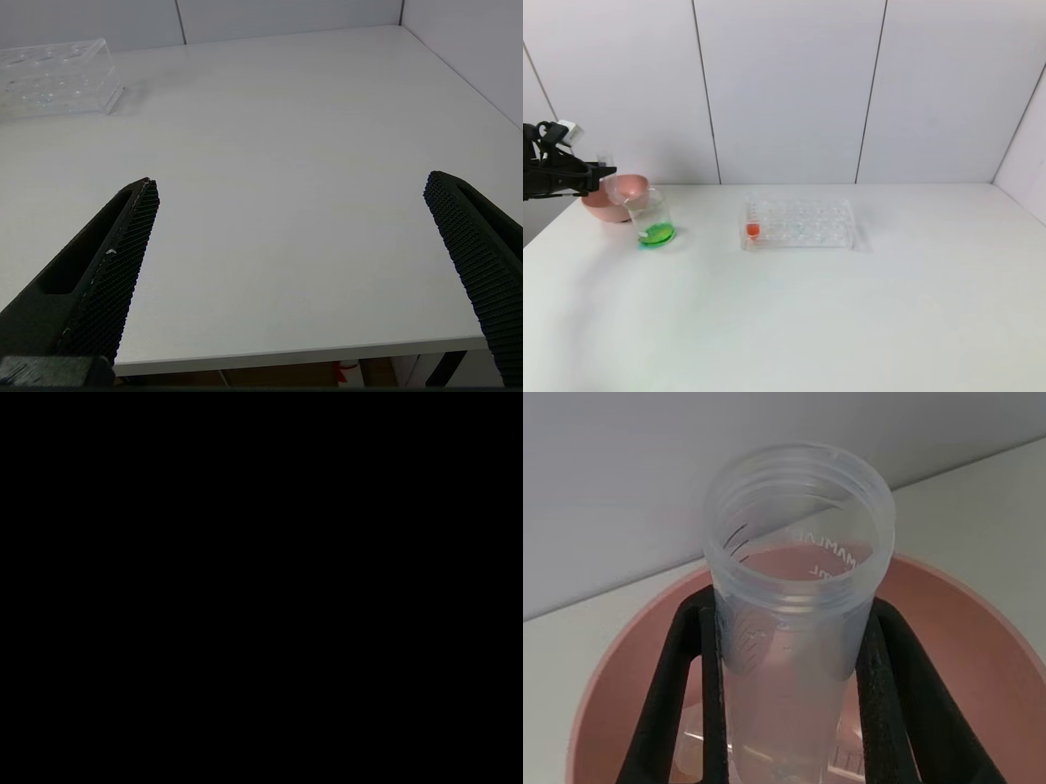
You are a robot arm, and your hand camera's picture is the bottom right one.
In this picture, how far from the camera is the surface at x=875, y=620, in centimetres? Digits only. 11.6
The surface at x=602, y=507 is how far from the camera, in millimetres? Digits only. 248
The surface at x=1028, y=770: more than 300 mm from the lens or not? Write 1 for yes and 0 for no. 0
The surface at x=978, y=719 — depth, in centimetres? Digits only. 19.0
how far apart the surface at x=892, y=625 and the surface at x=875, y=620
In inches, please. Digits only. 0.2
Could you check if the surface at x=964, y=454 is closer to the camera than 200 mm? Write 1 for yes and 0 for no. 0
